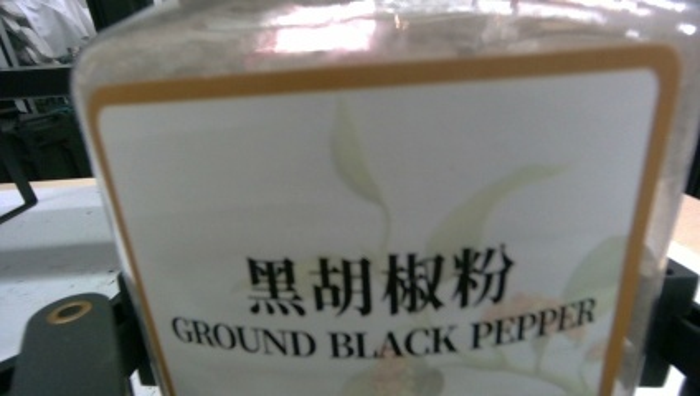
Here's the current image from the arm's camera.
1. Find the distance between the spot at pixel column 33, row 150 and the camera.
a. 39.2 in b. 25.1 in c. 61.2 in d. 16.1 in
c. 61.2 in
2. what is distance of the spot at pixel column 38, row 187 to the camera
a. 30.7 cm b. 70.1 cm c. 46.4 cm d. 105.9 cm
c. 46.4 cm
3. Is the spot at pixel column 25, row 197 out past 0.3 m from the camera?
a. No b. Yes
b. Yes
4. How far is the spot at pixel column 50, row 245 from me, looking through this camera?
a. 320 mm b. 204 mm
a. 320 mm
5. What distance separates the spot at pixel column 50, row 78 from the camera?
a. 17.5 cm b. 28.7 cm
a. 17.5 cm
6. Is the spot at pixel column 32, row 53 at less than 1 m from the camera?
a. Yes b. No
b. No
